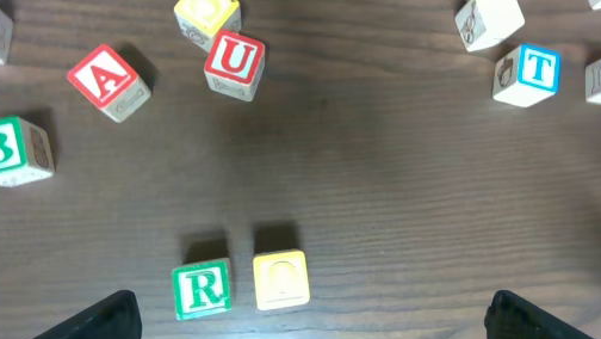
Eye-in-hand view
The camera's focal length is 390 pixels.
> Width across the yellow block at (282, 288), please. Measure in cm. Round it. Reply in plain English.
Probably around 3 cm.
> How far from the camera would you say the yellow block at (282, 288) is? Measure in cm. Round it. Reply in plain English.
About 22 cm from the camera.
